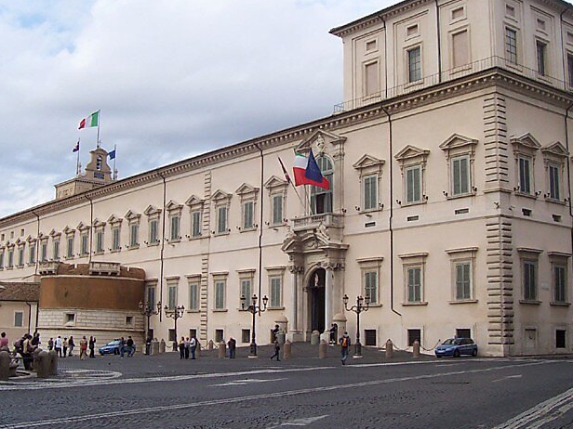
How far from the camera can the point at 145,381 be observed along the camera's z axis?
2486 centimetres

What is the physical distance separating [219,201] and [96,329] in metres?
13.6

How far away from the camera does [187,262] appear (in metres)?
60.0

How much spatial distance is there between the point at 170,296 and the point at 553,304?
29440 mm

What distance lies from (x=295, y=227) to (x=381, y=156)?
22.5 ft

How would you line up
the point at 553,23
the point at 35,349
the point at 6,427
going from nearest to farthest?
the point at 6,427
the point at 35,349
the point at 553,23

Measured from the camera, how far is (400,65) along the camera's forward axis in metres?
45.9

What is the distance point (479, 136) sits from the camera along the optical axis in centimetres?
3988

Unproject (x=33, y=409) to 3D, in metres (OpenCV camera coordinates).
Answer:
(-4.49, 3.48, 15.29)

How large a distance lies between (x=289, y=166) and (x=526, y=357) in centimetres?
1959

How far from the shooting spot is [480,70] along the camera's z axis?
40.9 m

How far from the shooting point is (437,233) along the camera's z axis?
41.3 metres

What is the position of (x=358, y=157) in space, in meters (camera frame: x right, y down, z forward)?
(3.87, -3.07, 46.36)

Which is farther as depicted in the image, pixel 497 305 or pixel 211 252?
pixel 211 252

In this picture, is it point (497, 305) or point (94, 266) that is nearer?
point (497, 305)

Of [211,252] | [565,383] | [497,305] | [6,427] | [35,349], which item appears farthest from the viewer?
[211,252]

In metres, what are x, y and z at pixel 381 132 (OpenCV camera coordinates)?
(4.98, -4.30, 45.12)

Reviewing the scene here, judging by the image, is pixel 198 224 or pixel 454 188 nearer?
pixel 454 188

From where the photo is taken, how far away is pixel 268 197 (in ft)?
173

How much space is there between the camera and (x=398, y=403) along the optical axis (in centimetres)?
1643

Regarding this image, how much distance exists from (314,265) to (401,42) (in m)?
12.9

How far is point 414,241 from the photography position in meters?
42.5

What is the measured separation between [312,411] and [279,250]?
35941mm
